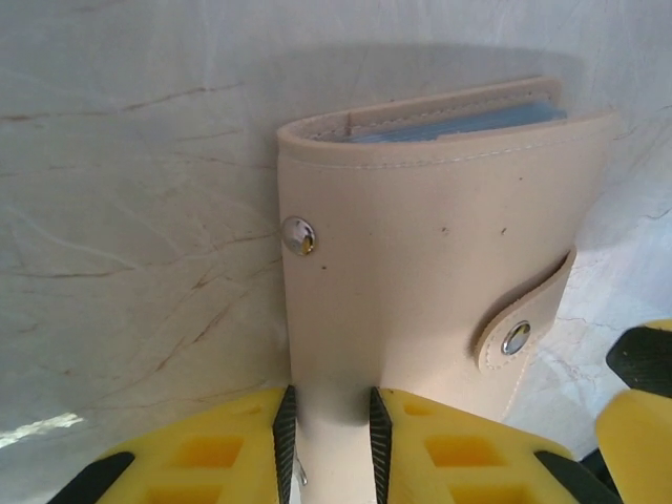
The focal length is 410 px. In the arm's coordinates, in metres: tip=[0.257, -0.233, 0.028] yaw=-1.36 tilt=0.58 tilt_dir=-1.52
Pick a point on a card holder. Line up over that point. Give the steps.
Card holder: at (427, 267)
Spot straight below the gripper: (333, 409)
Error right in the picture: about 0.015 m
Error up in the picture: about 0.038 m
Picture right, in the arm's axes = (cos(yaw), sin(yaw)) = (cos(-1.36), sin(-1.36)) = (0.209, -0.978)
Picture up, in the arm's axes = (-sin(yaw), cos(yaw)) = (0.978, 0.209)
Move = error right * picture right + error up * picture up = 0.015 * (0.209, -0.978) + 0.038 * (0.978, 0.209) = (0.040, -0.007) m
Goal = tip + move = (0.257, -0.233) + (0.040, -0.007) = (0.297, -0.240) m
Distance to move = sqrt(0.040^2 + (-0.007)^2) = 0.041 m
Already lined up (within 0.02 m)? 0.041 >= 0.02, so no
